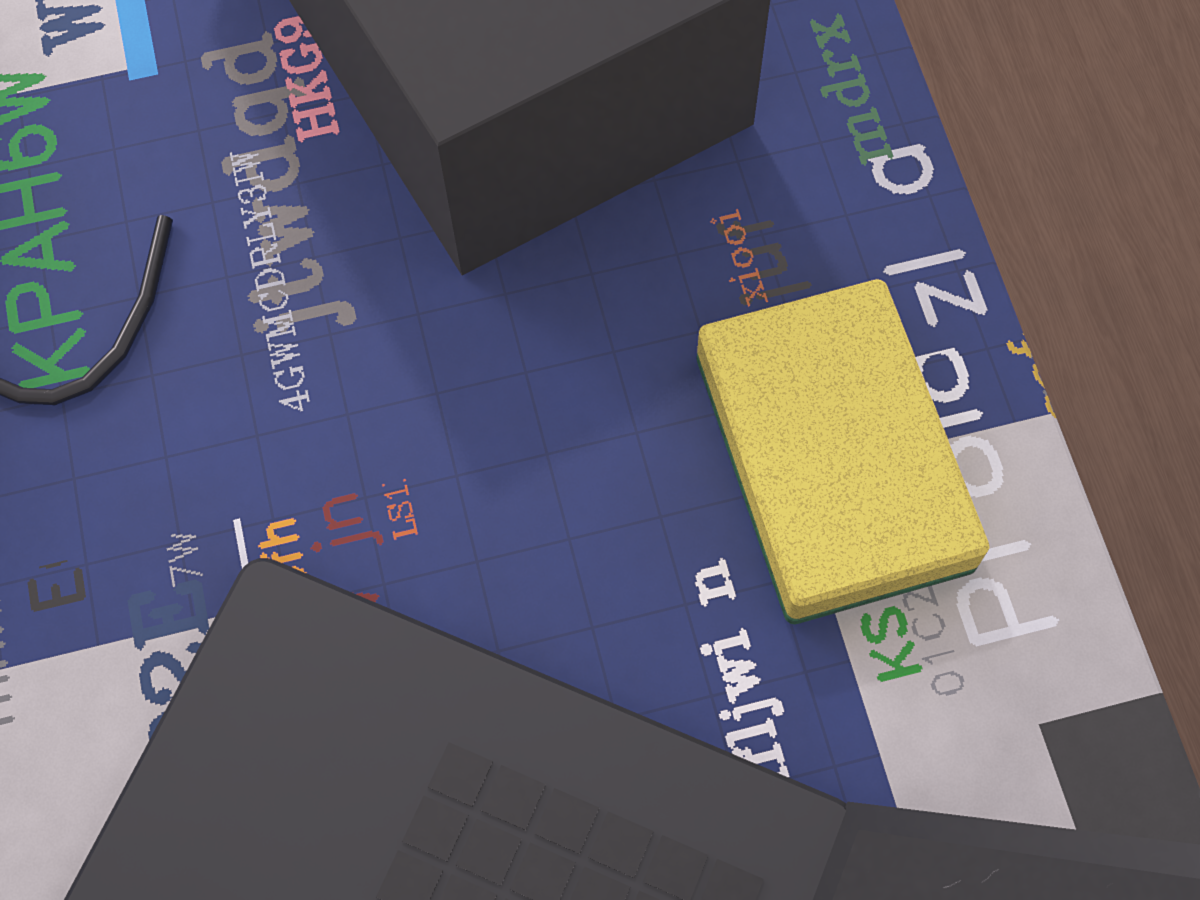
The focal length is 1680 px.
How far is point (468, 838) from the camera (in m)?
0.540
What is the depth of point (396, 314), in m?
0.625
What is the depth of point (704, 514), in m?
0.594
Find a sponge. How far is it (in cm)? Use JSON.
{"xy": [839, 451], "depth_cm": 57.6}
